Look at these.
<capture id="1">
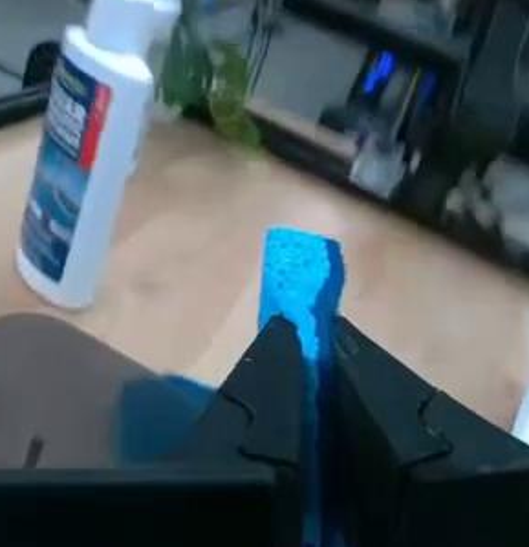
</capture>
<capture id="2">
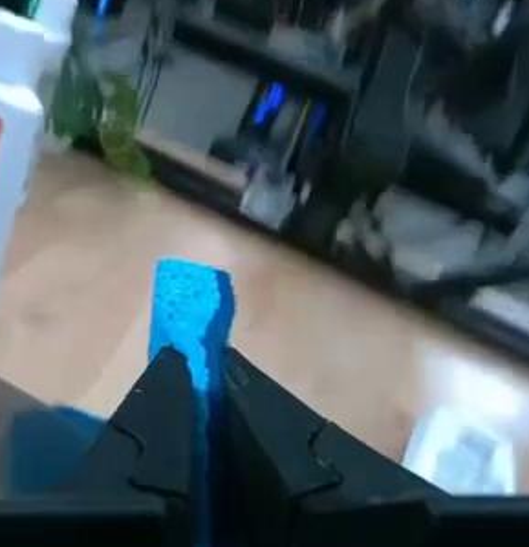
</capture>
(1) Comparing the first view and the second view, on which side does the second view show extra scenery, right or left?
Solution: right
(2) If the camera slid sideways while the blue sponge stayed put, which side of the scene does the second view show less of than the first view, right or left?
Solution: left
